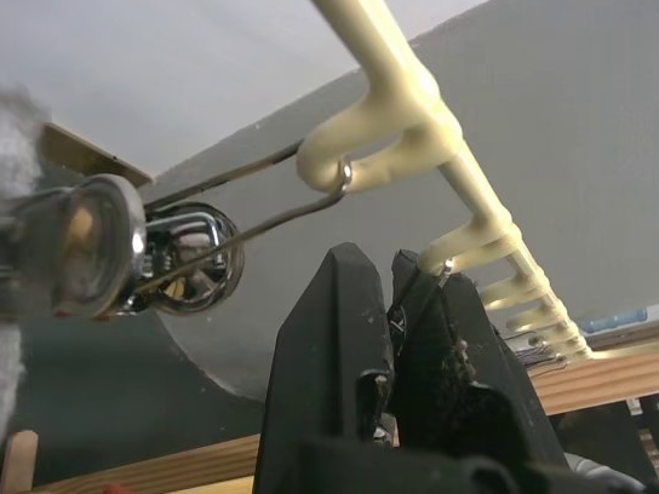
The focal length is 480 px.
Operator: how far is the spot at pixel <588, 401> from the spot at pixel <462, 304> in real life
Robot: 34.1 cm
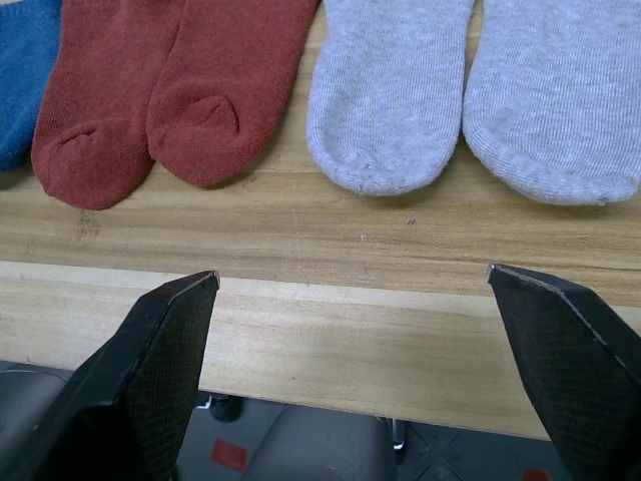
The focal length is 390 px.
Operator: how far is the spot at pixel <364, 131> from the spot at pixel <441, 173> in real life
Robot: 4.1 cm
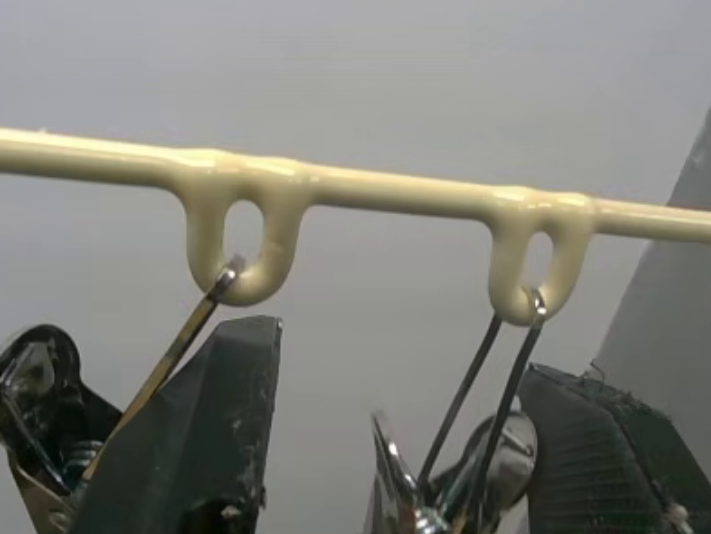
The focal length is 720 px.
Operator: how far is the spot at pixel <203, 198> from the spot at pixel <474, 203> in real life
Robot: 4.1 cm
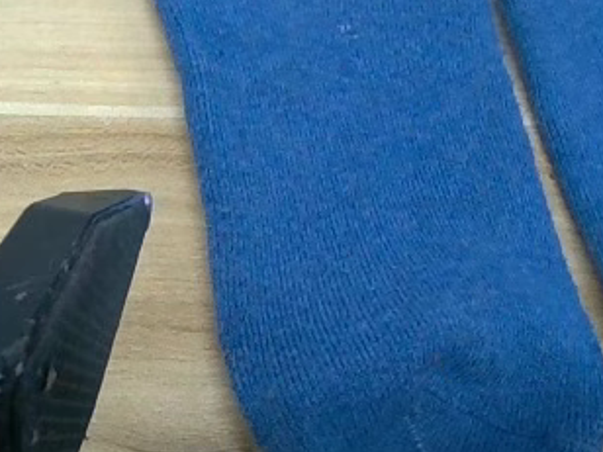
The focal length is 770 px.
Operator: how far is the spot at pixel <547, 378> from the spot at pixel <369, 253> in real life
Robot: 4.2 cm
